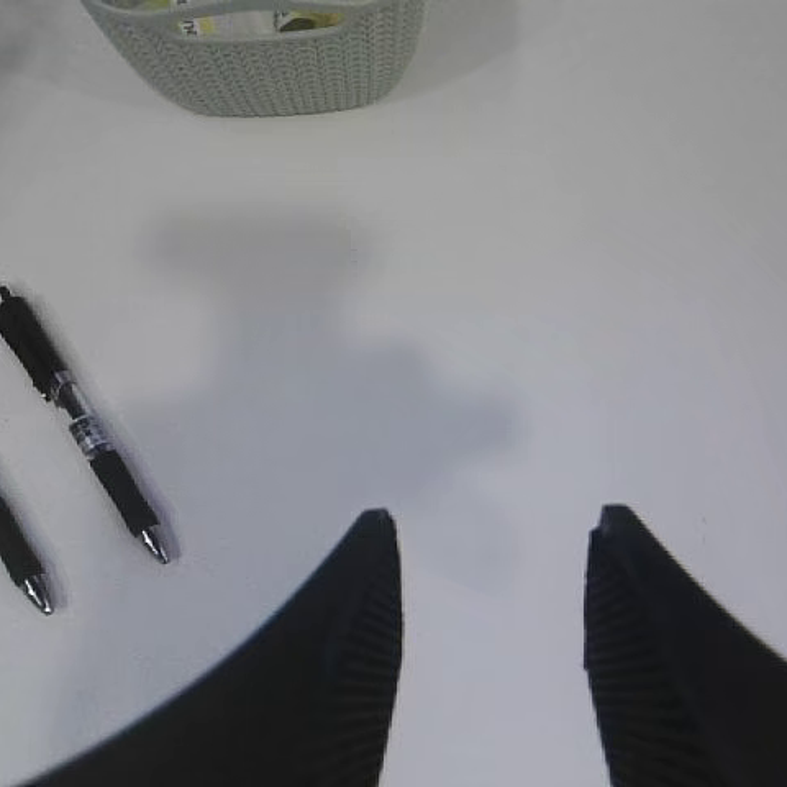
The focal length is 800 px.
To line the gripper up with the basket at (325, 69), it should move 6.9 cm to the left and 4.3 cm up.
